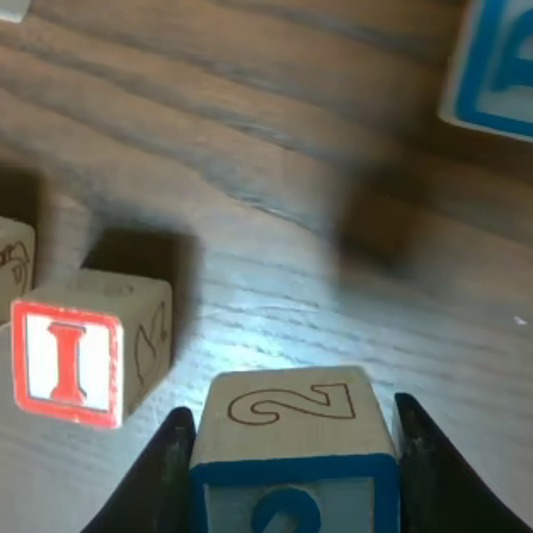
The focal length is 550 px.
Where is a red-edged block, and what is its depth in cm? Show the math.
Position in the image: (89, 320)
Endpoints: (12, 349), (169, 349)
Size in pixels = 169 - 12 = 157 px
Actual size ≈ 4.0 cm
Distance from the camera = focal length * actual size / size in pixels = 550 * 4.0 / 157 = 14.0 cm
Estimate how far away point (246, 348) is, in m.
0.156
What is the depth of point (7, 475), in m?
0.184
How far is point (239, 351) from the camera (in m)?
0.156
